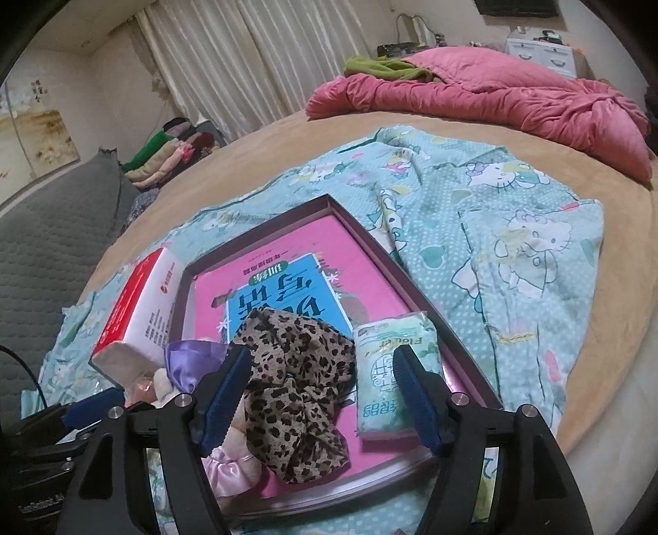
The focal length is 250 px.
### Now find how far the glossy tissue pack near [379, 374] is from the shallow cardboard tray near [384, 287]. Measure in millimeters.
It comes to 98 mm.

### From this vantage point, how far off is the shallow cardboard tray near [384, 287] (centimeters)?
Around 21.7 cm.

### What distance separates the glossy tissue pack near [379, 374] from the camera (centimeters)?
Somewhere near 13.4 cm.

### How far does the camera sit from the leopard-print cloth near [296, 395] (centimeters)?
Somewhere near 12.7 cm.

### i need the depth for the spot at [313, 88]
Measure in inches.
I'd estimate 87.6 in.

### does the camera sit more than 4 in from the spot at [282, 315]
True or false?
true

